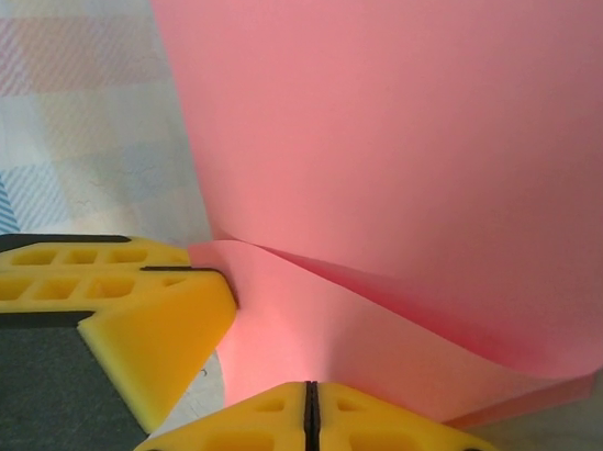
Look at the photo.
Q: Operator question: how far should I jog the arm left/right and up/down to center on the salmon-pink paper sheet at (x=426, y=153), in inches?
A: It needs 0.6 in right and 2.2 in up.
